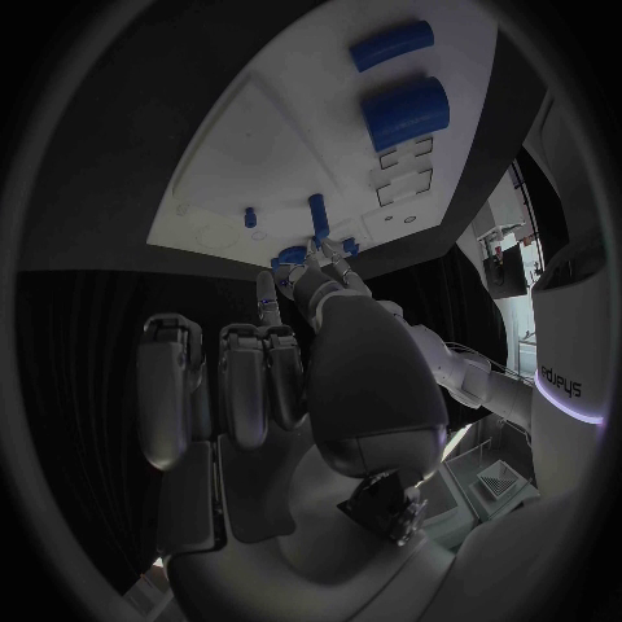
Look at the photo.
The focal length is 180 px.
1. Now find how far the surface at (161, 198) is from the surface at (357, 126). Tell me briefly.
Best guess: 0.195 m.
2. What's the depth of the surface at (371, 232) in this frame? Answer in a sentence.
It's 0.305 m away.
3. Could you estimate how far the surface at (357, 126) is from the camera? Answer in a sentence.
I'd estimate 0.111 m.
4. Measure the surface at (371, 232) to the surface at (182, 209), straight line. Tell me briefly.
About 0.301 m apart.
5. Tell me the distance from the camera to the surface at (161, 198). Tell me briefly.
Roughly 0.130 m.
